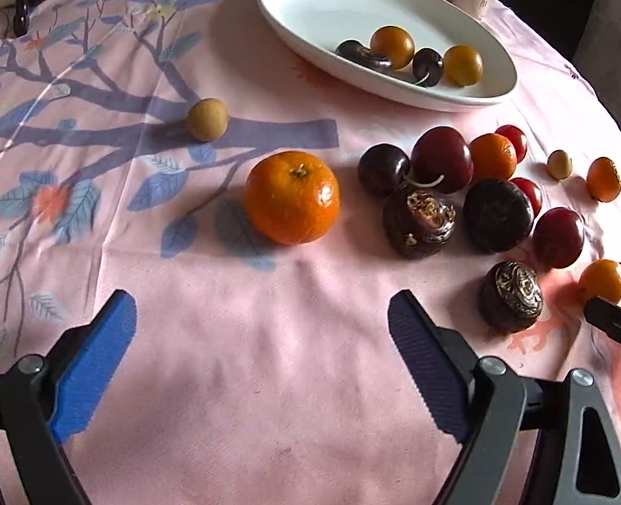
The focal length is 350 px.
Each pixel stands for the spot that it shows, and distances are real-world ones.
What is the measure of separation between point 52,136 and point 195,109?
0.344 feet

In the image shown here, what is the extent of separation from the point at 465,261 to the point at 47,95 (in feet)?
1.023

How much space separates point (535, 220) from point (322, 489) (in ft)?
0.692

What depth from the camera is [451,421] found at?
0.076 meters

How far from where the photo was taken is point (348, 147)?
0.693 feet

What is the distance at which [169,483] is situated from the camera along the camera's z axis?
11.1cm

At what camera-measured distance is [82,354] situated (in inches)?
2.94

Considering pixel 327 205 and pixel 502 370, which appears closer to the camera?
pixel 502 370

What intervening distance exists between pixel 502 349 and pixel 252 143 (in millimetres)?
184

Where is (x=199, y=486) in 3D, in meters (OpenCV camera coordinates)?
(-0.039, 0.095, 0.113)

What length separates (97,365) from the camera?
81mm

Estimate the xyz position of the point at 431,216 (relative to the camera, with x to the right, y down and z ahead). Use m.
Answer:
(0.063, -0.017, 0.176)

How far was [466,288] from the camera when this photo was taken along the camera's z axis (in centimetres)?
18.0

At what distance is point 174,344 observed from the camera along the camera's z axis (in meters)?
0.139

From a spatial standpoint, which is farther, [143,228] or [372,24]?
[372,24]

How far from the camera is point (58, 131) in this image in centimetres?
17.9

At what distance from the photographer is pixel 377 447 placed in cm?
13.4

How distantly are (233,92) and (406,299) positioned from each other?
181mm

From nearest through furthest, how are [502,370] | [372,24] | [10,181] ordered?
[502,370] → [10,181] → [372,24]

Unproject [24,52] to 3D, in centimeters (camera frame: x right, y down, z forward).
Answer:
(-27.5, -18.6, 21.6)

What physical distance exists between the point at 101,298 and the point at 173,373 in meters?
0.048

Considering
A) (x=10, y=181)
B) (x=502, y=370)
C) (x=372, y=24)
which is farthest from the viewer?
(x=372, y=24)

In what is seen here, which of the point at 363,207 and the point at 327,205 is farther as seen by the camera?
the point at 363,207
